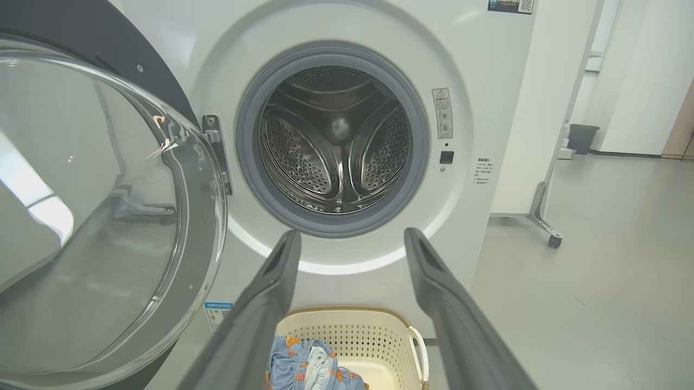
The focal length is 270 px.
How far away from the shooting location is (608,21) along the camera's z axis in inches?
90.63

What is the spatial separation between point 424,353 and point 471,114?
39.7cm

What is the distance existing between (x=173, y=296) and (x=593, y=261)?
51.56 inches

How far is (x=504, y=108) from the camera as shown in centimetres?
40.6

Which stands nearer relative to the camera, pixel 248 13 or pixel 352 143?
pixel 248 13

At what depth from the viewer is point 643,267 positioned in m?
0.928

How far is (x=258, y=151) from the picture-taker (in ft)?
1.519

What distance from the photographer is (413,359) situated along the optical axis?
468 millimetres

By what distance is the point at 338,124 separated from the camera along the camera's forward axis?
0.510 m

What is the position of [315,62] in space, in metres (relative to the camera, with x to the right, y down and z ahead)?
(-0.047, -0.217, 0.393)

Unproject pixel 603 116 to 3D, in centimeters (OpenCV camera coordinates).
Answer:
(252.3, -90.3, 251.3)

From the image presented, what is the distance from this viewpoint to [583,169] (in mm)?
2233

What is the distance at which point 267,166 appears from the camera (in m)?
0.480

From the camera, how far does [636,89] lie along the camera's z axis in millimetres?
2281

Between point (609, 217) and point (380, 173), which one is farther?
point (609, 217)

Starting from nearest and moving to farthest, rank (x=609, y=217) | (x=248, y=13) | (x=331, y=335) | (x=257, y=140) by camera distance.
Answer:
(x=248, y=13)
(x=257, y=140)
(x=331, y=335)
(x=609, y=217)

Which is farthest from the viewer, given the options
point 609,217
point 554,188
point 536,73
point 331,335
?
point 554,188

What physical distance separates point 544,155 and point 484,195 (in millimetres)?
834

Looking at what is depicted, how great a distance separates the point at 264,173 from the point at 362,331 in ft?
1.267

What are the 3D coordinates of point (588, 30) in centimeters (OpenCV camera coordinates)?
(82.5, -61.2, 85.9)

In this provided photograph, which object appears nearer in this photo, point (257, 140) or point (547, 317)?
point (257, 140)

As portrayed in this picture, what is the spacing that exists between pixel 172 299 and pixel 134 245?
75mm

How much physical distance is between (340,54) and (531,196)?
1.117m
